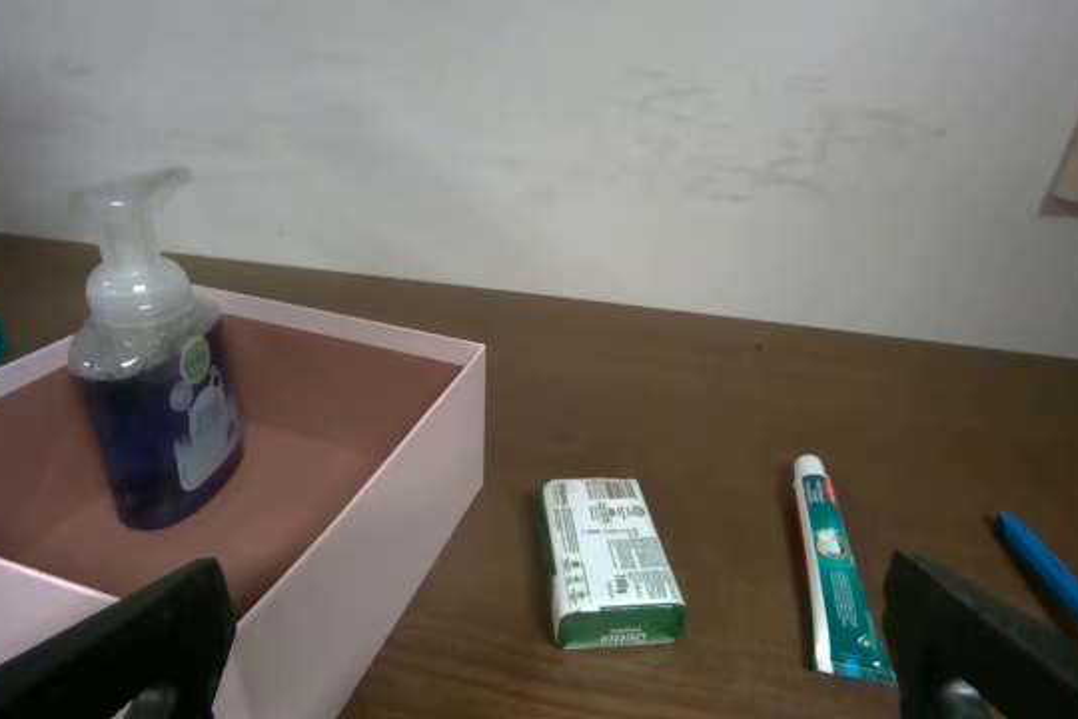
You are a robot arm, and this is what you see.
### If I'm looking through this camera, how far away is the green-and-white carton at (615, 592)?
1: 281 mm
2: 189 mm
1

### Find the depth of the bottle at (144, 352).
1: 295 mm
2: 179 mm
1

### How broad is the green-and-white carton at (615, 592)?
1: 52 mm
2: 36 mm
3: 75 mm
1

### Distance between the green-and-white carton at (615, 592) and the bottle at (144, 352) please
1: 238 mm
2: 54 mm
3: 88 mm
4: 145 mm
1

